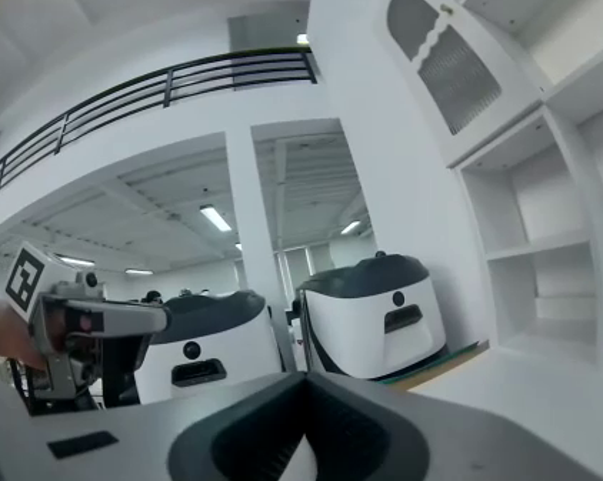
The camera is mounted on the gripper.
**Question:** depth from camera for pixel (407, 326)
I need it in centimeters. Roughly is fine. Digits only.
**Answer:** 71

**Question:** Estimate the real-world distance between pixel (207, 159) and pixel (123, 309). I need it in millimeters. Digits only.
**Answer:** 2453

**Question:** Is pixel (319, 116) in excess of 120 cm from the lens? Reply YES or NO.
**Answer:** YES

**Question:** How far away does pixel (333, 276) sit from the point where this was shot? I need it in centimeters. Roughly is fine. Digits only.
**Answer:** 81

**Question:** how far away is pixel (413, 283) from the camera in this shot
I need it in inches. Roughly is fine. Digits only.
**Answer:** 30

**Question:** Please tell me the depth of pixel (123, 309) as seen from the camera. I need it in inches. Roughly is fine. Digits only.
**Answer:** 6

